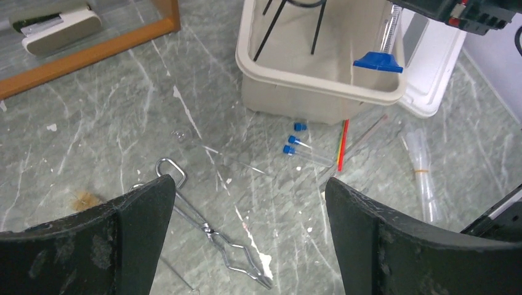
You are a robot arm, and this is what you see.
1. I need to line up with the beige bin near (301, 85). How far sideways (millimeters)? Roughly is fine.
52 mm to the right
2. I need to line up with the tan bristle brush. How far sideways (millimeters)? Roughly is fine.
216 mm to the left
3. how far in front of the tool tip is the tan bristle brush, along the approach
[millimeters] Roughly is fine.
about 77 mm
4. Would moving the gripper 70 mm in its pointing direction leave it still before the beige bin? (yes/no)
yes
